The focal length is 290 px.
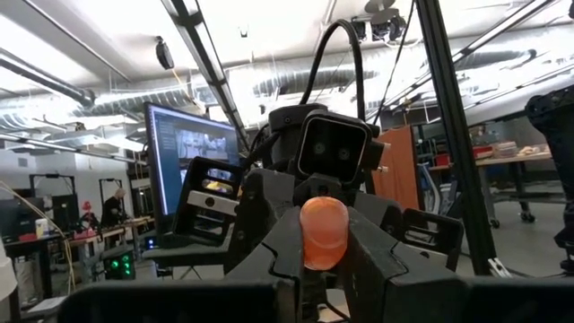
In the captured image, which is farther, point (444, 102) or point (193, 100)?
point (193, 100)

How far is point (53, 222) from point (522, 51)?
7.35 metres

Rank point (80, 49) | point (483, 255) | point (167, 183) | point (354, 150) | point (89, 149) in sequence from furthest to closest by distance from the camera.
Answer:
point (89, 149)
point (80, 49)
point (167, 183)
point (483, 255)
point (354, 150)

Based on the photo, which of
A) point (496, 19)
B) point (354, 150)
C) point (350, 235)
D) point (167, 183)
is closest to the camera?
point (350, 235)

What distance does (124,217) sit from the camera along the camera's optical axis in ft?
17.32

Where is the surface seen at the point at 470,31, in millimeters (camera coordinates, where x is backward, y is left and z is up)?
(-4205, -2652, 1945)

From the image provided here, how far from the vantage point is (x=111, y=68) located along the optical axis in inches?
151.97

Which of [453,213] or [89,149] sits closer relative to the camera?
[453,213]

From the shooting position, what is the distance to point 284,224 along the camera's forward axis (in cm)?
8.8

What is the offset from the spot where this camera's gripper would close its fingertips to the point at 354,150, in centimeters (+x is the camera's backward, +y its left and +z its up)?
(-9.1, -3.5, 2.9)

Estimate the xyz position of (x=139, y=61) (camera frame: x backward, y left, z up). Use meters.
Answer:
(-3.842, 2.002, 1.376)

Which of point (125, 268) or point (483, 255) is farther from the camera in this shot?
point (125, 268)

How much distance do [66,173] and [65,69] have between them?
2.23 metres

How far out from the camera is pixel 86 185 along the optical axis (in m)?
5.21

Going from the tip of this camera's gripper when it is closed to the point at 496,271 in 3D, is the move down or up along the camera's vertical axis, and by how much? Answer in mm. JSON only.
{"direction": "down", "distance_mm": 184}

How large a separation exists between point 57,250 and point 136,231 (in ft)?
4.44

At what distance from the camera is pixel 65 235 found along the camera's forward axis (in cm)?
393.9

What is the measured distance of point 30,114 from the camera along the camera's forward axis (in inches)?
163.14

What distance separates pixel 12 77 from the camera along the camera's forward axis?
372.4 centimetres

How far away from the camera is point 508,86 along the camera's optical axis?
4.98m

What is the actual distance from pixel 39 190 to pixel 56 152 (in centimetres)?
75.5

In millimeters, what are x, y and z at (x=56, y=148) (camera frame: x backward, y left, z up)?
(-4906, 3992, 275)

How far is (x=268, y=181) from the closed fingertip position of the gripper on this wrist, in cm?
8.3

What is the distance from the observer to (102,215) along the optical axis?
16.292 ft

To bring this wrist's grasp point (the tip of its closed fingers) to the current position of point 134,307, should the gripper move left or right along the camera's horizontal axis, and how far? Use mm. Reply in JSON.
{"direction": "left", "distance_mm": 29}

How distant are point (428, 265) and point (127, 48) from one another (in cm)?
428.6

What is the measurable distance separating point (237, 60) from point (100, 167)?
11.529ft
